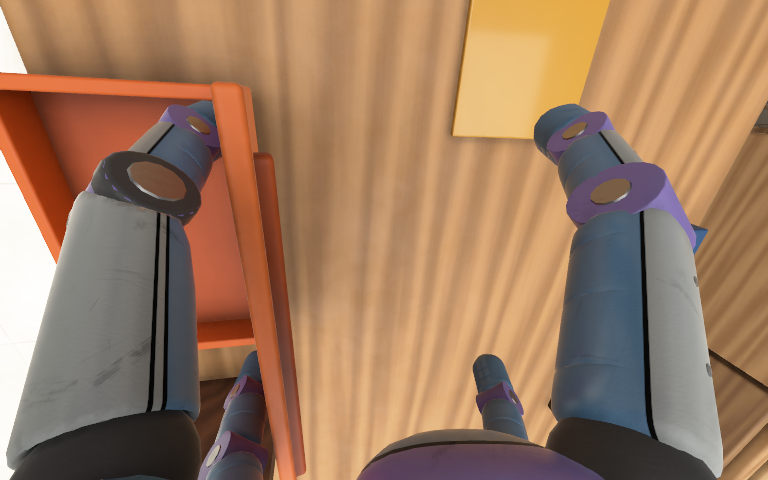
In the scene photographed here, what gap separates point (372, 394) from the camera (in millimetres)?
402

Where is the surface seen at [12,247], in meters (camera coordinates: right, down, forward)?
(-1.198, 0.024, 0.963)

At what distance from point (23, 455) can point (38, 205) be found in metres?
0.244

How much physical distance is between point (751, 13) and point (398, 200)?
365 mm

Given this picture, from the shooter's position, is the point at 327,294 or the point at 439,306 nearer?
the point at 327,294

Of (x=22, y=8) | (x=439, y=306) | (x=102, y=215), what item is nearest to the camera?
(x=102, y=215)

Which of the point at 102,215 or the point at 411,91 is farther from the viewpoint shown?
the point at 411,91

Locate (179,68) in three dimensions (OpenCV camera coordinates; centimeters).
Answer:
(-14.5, -12.2, 21.2)

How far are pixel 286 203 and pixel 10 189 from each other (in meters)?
1.212

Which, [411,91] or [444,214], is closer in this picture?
[411,91]

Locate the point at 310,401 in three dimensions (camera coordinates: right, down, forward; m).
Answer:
(-0.095, 0.208, 0.385)

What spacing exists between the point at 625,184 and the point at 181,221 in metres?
0.112

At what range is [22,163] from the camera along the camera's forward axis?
0.189 m

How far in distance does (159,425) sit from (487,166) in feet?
0.971

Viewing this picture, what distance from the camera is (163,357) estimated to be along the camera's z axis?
5.2 cm

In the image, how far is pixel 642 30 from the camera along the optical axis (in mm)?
262

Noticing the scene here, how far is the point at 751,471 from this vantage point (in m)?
0.763

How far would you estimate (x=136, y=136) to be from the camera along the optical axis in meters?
0.219

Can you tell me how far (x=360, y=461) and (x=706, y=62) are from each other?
2.116ft

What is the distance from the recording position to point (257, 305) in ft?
0.352

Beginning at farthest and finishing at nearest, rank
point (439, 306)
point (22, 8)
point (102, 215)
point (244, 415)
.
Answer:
point (439, 306) > point (22, 8) > point (244, 415) > point (102, 215)

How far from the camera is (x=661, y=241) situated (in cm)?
6.0

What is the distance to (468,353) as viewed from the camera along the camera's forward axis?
0.403 metres
